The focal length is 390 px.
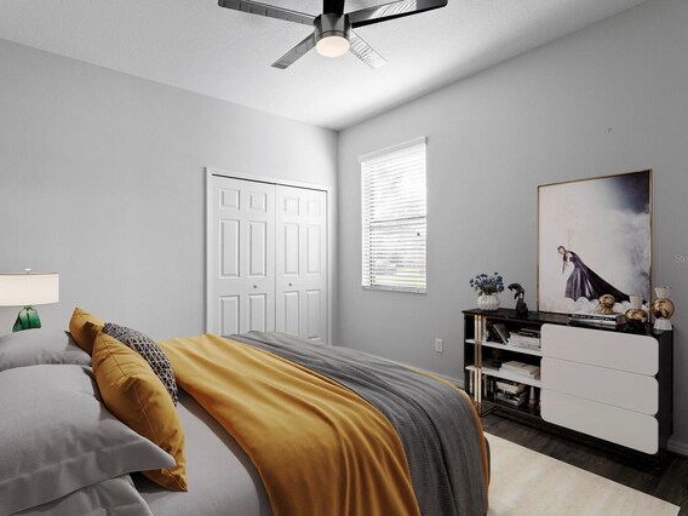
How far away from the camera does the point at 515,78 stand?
3.31 meters

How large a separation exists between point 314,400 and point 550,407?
1.89m

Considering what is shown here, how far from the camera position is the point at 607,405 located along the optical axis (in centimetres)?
239

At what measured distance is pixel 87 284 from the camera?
3260mm

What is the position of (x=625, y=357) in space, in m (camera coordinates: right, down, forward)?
(1.63, 0.58, 2.31)

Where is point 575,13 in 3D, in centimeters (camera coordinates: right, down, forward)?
(160, -168, 274)

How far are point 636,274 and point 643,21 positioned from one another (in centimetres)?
168

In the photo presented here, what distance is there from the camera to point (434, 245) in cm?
395

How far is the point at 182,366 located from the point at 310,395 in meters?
0.72

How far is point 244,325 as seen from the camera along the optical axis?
424 centimetres

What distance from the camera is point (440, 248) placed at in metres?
3.89

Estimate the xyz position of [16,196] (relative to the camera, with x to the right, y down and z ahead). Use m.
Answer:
(-2.55, -0.48, 2.97)

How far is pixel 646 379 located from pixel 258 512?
7.36 ft

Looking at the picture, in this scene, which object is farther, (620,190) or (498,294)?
(498,294)

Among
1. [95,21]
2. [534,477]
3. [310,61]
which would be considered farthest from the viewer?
[310,61]

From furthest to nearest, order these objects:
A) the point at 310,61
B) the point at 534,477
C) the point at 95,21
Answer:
the point at 310,61
the point at 95,21
the point at 534,477

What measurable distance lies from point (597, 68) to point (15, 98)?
4.38 meters

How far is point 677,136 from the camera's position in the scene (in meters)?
2.51

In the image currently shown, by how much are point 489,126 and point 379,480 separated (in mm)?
3118

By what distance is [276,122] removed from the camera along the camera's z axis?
4476 mm

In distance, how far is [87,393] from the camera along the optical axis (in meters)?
1.17

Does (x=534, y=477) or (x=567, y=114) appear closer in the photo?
(x=534, y=477)
